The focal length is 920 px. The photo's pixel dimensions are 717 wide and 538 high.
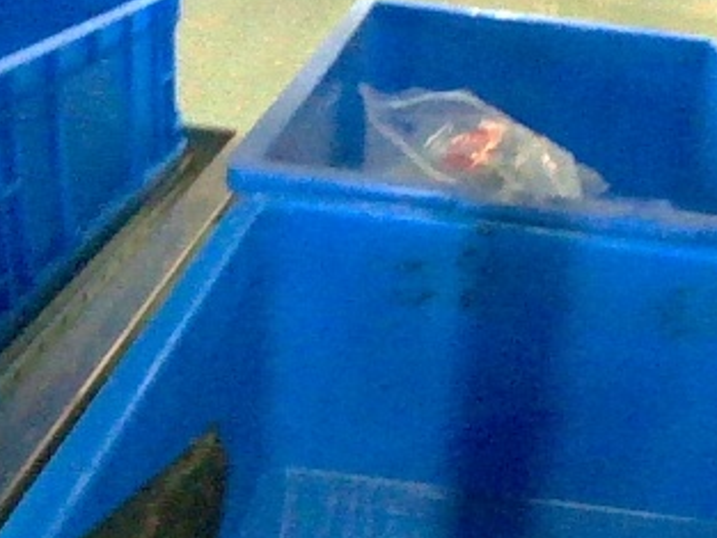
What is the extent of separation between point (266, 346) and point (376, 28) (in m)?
0.482

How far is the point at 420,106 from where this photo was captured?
702mm

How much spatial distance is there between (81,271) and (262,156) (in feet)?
0.918

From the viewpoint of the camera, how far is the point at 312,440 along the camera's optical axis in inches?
19.30

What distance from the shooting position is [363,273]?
44.4 cm

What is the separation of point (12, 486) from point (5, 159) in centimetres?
21.8

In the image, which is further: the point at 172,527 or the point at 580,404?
the point at 580,404

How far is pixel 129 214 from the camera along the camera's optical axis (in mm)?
796

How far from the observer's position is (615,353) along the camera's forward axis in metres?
0.444

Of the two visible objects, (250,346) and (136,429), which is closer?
(136,429)

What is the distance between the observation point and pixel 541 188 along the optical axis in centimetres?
65.1

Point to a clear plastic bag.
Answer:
(482, 143)

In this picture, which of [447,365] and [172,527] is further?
[447,365]

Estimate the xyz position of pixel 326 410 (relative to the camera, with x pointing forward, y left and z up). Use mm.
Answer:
(481, 16, -74)

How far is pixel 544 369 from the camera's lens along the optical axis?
0.452 meters

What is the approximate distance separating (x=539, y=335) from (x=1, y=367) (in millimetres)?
332

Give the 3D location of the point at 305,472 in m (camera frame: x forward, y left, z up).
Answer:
(0.496, 0.027, -0.110)

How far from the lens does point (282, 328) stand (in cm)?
46.2
